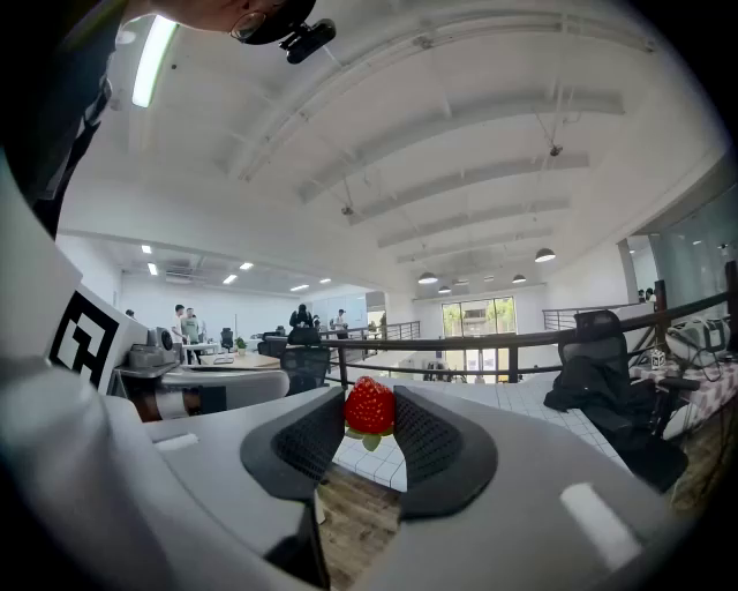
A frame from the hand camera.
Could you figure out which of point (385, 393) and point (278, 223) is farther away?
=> The farther one is point (278, 223).
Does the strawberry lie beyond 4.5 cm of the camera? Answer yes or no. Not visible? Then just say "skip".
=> yes
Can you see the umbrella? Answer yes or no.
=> no
